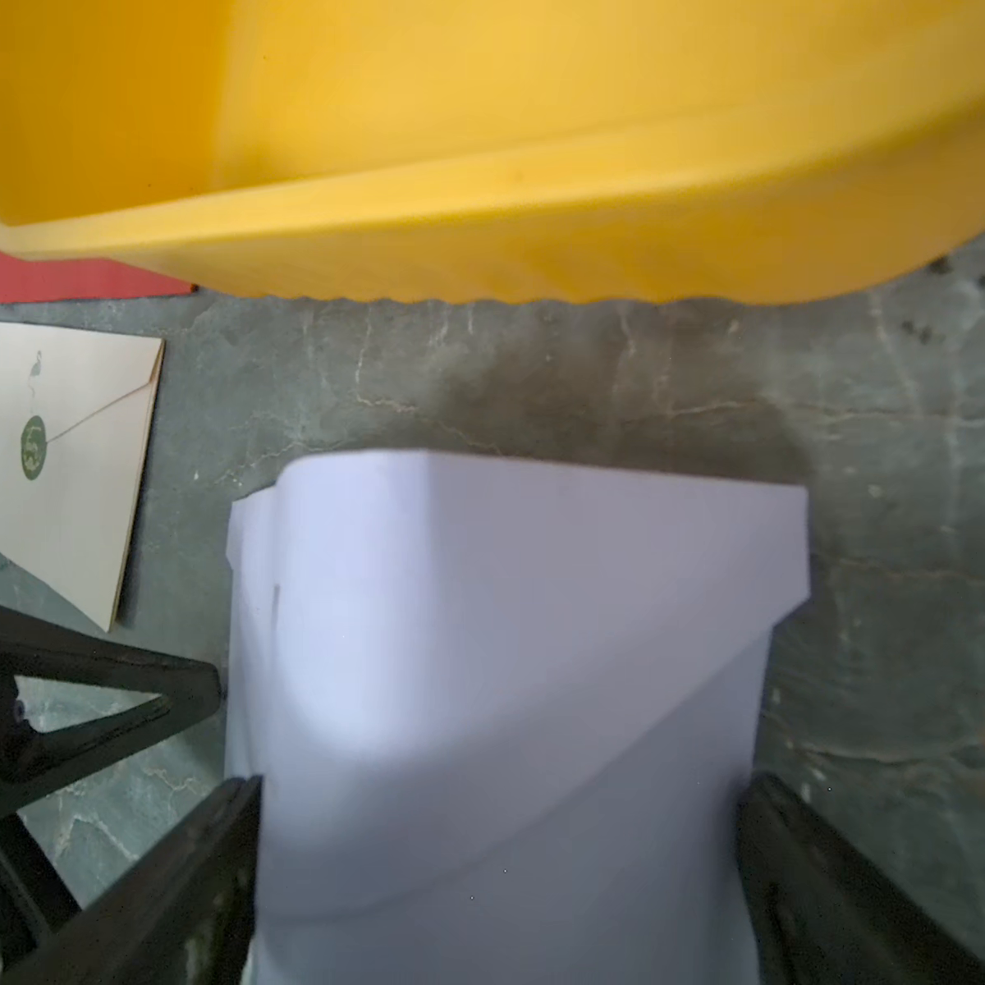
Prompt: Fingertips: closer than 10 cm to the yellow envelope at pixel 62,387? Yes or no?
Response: no

